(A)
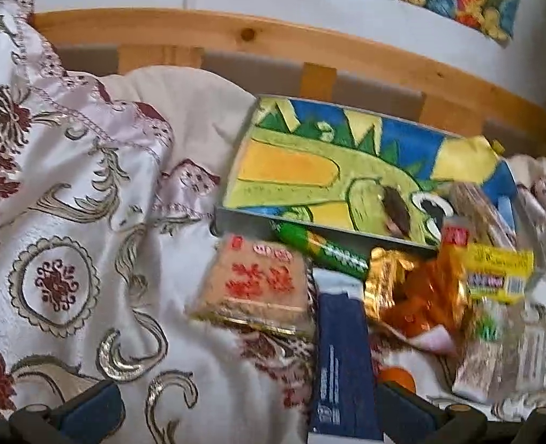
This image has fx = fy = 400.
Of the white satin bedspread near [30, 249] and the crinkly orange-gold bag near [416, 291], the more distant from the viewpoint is the crinkly orange-gold bag.
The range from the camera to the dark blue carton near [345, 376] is 23 cm.
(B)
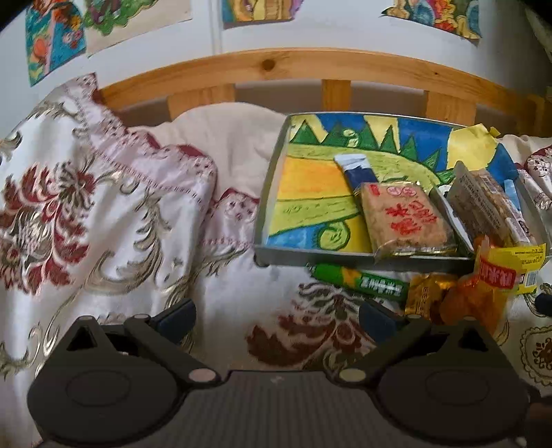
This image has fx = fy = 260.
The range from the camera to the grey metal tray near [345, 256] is 22 cm.
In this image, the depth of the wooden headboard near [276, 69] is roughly 33 cm.
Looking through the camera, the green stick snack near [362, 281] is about 21 cm away.
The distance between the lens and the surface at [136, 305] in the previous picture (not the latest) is 26 cm.
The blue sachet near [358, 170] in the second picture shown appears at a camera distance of 31 cm.
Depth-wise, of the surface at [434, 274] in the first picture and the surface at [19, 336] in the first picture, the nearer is the surface at [19, 336] in the first picture.
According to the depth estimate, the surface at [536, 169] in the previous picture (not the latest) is 50 cm from the camera.
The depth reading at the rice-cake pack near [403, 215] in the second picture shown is 22 cm.
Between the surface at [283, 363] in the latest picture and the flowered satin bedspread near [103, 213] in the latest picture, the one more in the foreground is the surface at [283, 363] in the latest picture.
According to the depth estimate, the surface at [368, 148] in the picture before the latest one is 52 cm from the camera.
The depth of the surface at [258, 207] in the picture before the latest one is 42 cm.
